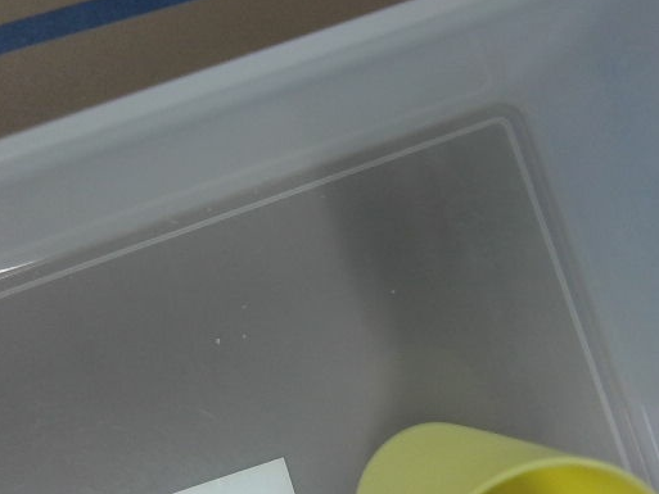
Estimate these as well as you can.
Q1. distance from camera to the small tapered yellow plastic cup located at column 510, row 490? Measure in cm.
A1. From the lens, the small tapered yellow plastic cup located at column 510, row 490 is about 20.0 cm away.

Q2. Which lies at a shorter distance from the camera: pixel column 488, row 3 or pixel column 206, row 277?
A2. From the camera's viewpoint, the closer of pixel column 488, row 3 and pixel column 206, row 277 is pixel column 488, row 3.

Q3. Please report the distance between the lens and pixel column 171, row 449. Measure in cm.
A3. The scene depth at pixel column 171, row 449 is 21.4 cm.

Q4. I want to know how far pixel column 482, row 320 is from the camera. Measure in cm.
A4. Measured from the camera, pixel column 482, row 320 is 22.1 cm away.

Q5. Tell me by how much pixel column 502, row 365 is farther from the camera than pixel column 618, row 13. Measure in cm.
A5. Subtracting the depth of pixel column 618, row 13 from that of pixel column 502, row 365 gives 6.8 cm.

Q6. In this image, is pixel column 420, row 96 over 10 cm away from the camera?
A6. Yes

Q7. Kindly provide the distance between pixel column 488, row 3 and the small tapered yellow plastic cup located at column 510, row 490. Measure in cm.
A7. The straight-line distance between pixel column 488, row 3 and the small tapered yellow plastic cup located at column 510, row 490 is 15.6 cm.

